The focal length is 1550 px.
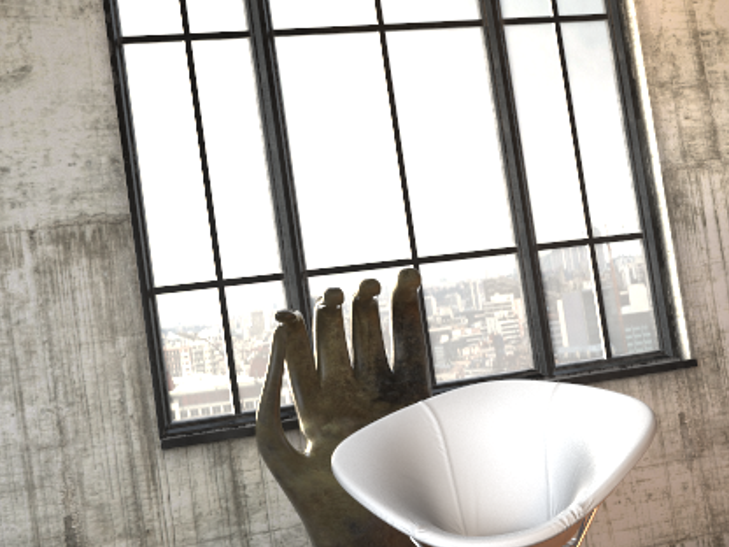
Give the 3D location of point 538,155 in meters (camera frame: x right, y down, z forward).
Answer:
(0.79, -0.54, 7.03)

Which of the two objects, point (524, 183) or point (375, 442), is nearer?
point (375, 442)

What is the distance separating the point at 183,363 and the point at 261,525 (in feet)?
2.36

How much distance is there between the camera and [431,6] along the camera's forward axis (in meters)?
6.91

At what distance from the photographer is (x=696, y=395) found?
7082mm

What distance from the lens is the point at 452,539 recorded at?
4691 millimetres

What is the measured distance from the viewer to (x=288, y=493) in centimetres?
573

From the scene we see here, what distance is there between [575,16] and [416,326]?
1970 millimetres

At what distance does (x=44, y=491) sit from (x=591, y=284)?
264cm

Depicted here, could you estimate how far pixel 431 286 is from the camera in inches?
266

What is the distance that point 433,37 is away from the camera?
22.6ft

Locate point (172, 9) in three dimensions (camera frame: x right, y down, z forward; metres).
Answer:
(-0.80, -1.10, 6.44)

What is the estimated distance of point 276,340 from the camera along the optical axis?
567 centimetres

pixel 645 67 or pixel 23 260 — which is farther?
pixel 645 67

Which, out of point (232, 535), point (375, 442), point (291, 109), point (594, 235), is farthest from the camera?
point (594, 235)

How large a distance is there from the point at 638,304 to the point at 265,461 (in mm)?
2206

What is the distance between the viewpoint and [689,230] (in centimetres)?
717

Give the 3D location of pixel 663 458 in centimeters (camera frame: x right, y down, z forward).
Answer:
(134, 83, 698)

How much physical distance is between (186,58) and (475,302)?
1.64m

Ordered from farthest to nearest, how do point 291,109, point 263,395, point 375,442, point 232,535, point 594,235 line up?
point 594,235
point 291,109
point 232,535
point 263,395
point 375,442

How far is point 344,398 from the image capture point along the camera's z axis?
5937 mm

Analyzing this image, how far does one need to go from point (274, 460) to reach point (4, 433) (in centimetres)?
104
